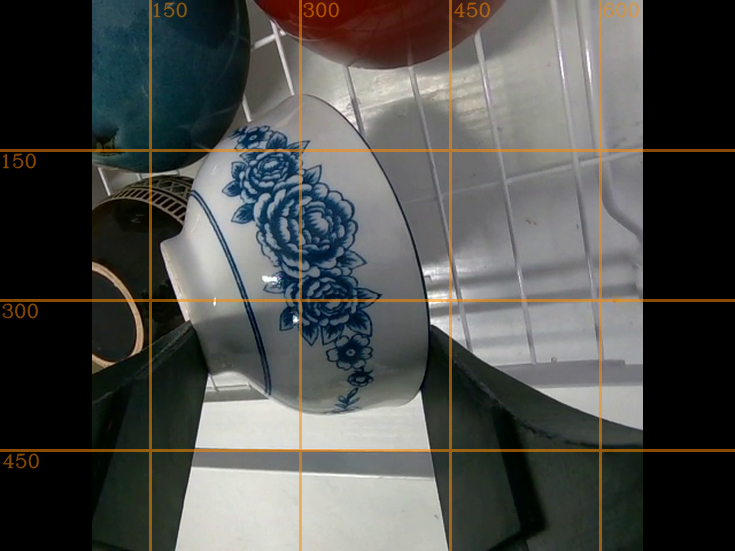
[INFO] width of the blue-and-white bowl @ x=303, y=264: 6.7 centimeters
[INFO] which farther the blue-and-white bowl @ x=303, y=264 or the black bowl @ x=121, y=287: the black bowl
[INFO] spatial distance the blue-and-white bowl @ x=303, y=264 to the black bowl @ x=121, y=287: 11.0 centimeters
